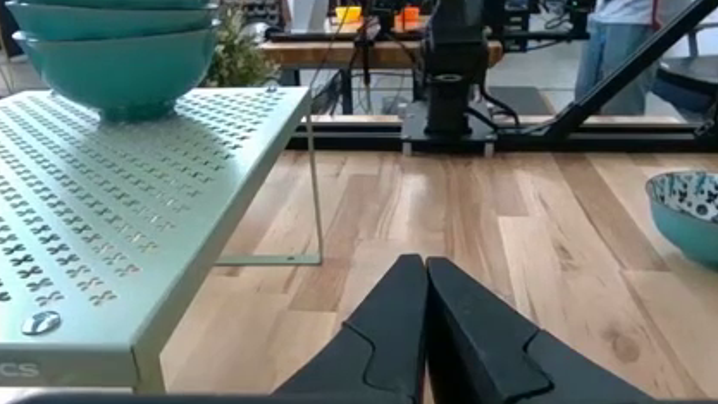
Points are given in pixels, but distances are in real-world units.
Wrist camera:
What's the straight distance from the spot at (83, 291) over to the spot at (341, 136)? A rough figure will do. approx. 65 centimetres
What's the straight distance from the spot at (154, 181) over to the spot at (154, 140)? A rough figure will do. approx. 7 centimetres
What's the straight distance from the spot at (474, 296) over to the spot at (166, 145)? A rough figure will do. approx. 26 centimetres
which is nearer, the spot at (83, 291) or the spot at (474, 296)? the spot at (474, 296)
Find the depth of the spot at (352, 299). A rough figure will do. approx. 44 centimetres
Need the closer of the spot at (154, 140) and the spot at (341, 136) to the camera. the spot at (154, 140)
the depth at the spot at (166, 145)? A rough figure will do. approx. 31 centimetres
